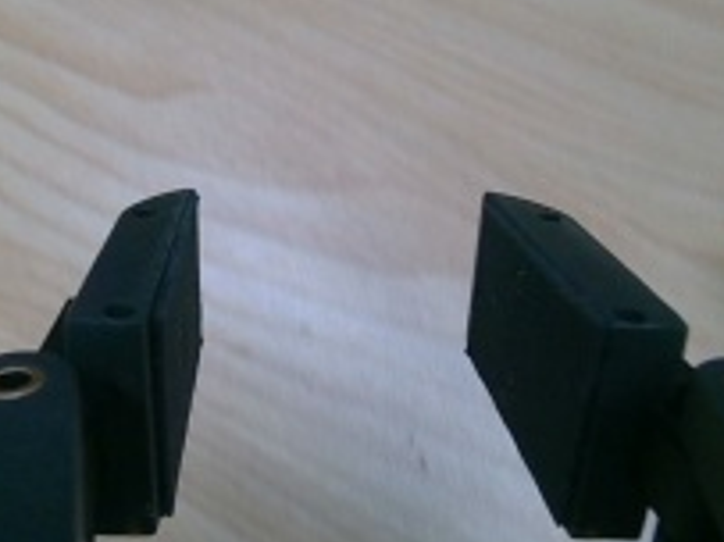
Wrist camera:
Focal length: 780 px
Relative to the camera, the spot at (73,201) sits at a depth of 17.8 cm.
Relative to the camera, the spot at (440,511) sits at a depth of 15.1 cm.
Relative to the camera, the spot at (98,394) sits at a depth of 7.4 cm.
